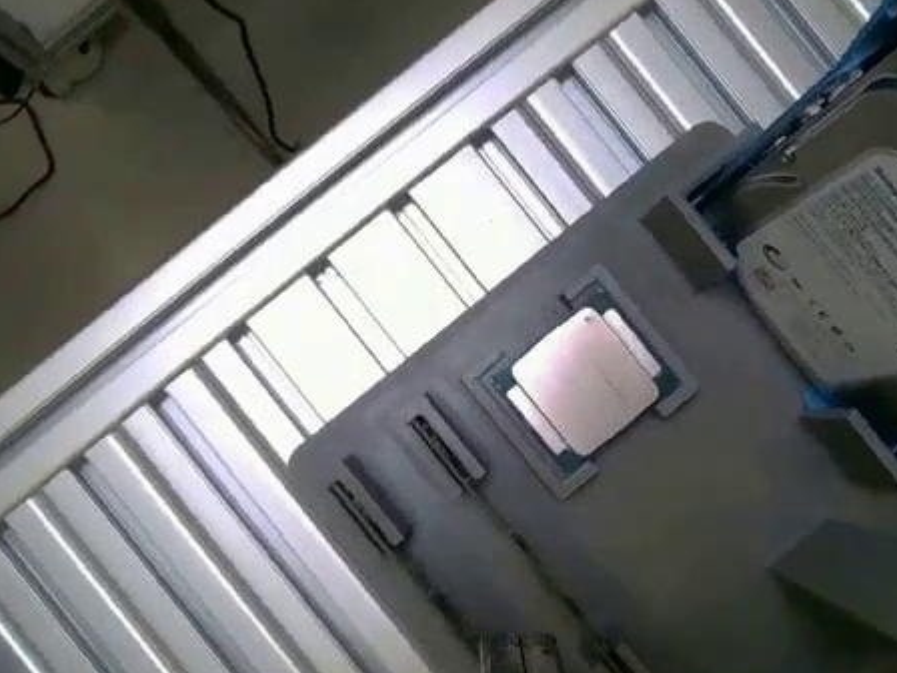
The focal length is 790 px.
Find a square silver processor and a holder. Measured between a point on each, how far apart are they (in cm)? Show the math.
Square silver processor: at (583, 377), depth ≈ 27.7 cm
Holder: at (703, 525), depth ≈ 29.0 cm
Gap in the image plane ≈ 7.1 cm
Depth gap = 29.0 - 27.7 = 1.3 cm
Straight-line distance = √(gap in the image plane² + depth gap²) = √(7.1² + 1.3²) = 7.2 cm
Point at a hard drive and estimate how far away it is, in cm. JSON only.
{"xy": [893, 265], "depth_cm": 19.7}
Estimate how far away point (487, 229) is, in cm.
29.9
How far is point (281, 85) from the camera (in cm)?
111.6
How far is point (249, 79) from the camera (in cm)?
111.8
